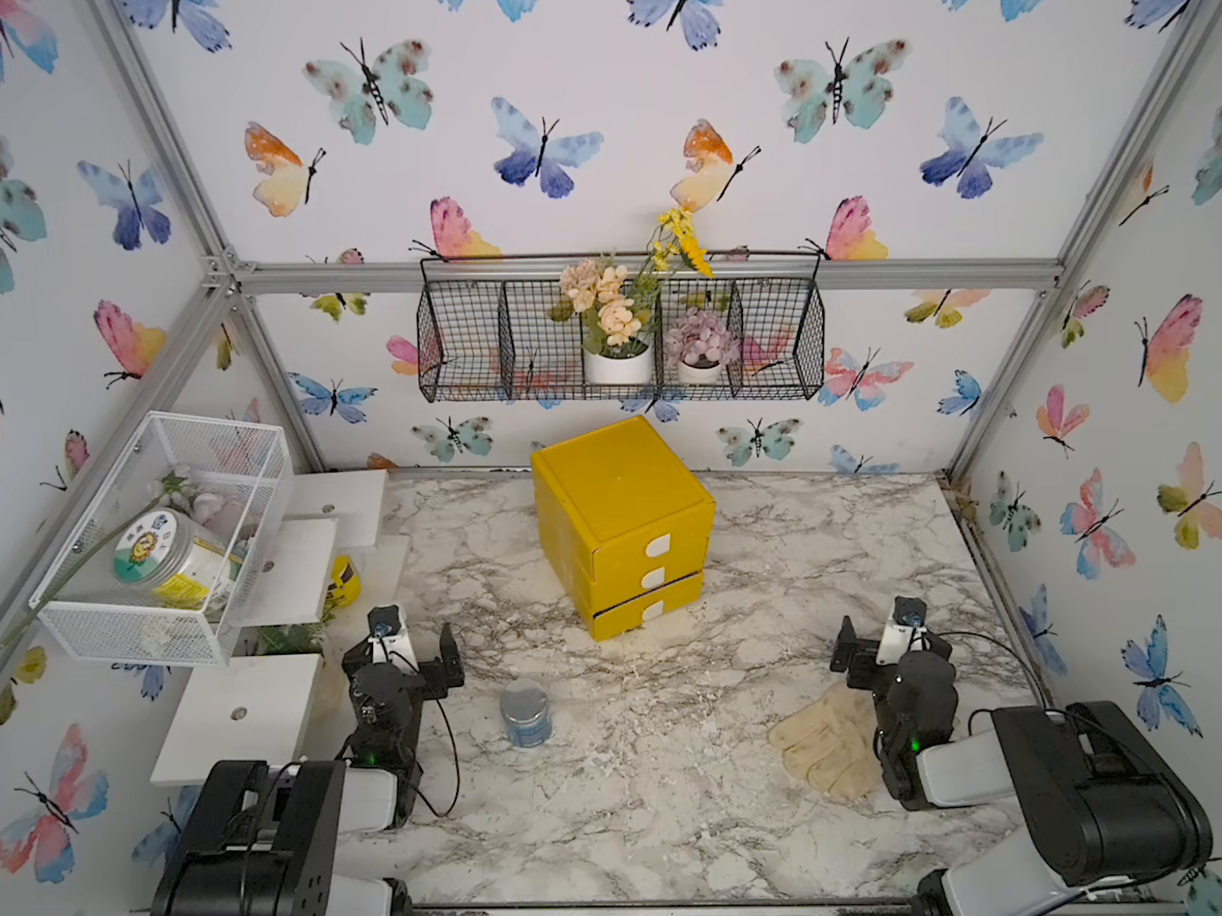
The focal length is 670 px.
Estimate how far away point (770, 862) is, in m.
0.819
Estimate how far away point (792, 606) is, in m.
1.064
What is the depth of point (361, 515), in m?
0.967
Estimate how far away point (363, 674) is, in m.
0.715
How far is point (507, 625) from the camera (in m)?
1.038
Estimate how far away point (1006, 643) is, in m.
1.015
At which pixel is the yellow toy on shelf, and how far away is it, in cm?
(345, 577), 99.4 cm
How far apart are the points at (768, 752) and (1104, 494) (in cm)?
57.5
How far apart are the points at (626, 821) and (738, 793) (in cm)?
15.1
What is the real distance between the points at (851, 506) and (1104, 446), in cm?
37.0
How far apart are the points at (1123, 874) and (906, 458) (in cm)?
86.8
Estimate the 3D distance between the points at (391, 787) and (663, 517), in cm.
45.2
